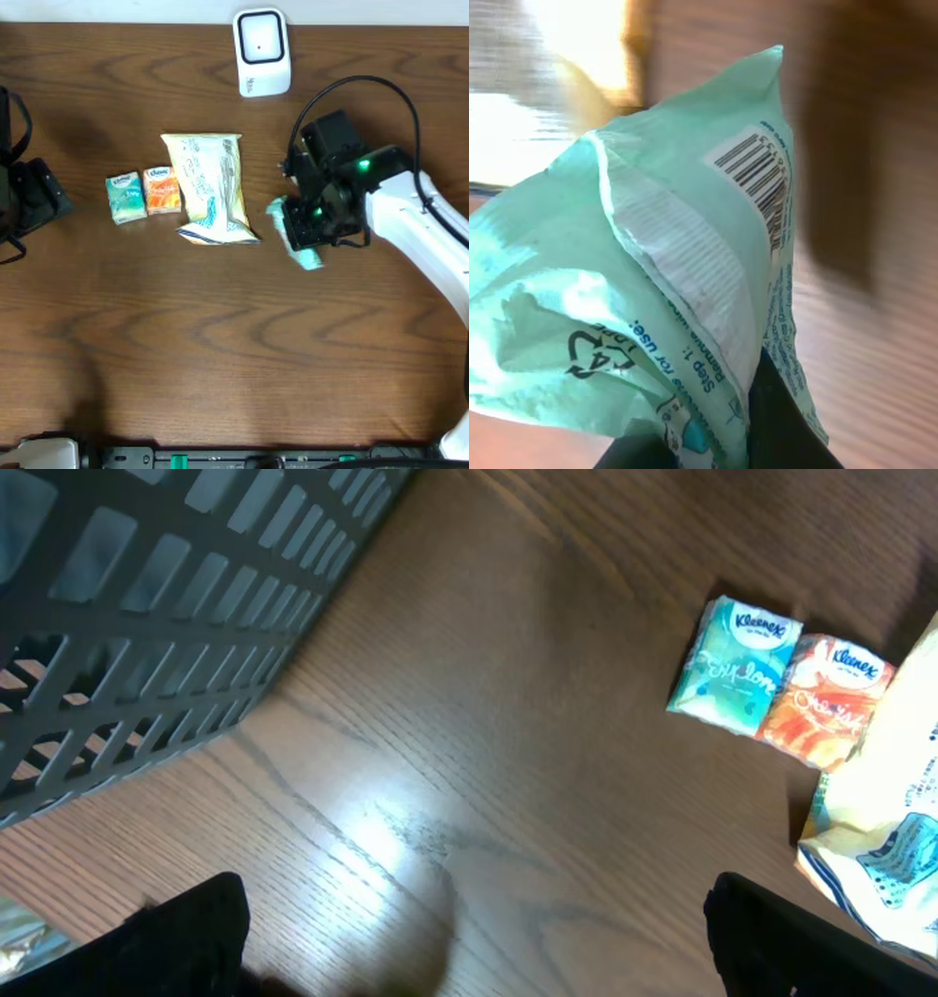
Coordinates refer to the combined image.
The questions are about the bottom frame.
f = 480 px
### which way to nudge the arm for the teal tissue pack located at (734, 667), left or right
Easy: right.

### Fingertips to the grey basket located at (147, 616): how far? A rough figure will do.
I estimate 14 centimeters.

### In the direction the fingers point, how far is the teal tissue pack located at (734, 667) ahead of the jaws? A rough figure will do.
20 centimeters in the pointing direction.

